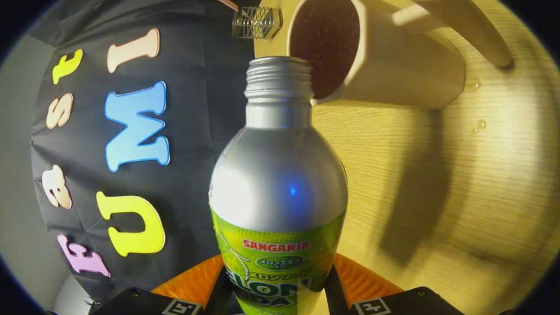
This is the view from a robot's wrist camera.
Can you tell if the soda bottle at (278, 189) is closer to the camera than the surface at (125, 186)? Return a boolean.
True
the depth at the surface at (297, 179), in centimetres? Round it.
7 centimetres.
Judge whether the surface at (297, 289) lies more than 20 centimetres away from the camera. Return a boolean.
False
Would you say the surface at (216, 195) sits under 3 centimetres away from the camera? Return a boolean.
False
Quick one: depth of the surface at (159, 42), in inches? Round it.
25 inches.
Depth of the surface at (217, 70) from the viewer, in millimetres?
700 millimetres.
